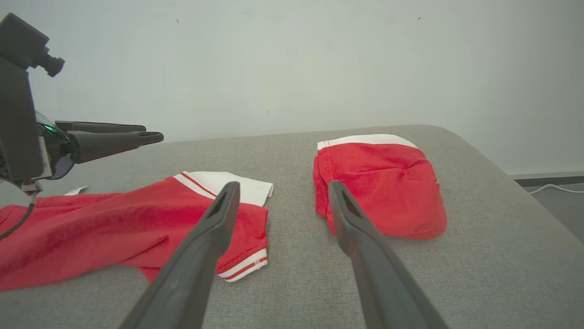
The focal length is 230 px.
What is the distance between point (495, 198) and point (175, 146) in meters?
0.581

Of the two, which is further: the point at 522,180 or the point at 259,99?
the point at 522,180

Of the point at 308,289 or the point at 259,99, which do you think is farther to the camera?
the point at 259,99

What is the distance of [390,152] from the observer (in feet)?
0.966

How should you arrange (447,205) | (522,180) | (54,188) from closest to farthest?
(447,205) < (54,188) < (522,180)

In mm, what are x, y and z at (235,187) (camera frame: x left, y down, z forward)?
(25, 11, 102)

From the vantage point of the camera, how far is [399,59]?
1.801 ft

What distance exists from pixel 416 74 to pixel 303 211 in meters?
0.501

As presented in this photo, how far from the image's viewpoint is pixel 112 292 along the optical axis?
234 millimetres

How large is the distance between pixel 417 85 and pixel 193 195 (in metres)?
0.599

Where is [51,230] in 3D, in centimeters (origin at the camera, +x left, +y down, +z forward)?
(29.4, 8.3, 25.7)

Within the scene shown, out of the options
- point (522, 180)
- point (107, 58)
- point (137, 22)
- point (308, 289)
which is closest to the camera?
point (308, 289)

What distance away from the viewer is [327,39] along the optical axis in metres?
0.529

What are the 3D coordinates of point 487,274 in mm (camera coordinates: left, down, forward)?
(-206, 117, 224)

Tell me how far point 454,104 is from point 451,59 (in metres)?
0.128

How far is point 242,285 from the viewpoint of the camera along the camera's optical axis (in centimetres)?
23.1

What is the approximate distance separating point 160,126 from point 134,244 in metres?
0.521

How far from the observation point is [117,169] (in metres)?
0.424

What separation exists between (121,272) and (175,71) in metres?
0.504

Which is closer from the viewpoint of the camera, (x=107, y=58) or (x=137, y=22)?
(x=137, y=22)

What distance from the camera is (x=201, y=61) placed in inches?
22.12

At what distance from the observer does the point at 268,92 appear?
0.604m

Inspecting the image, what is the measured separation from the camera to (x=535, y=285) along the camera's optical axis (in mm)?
211
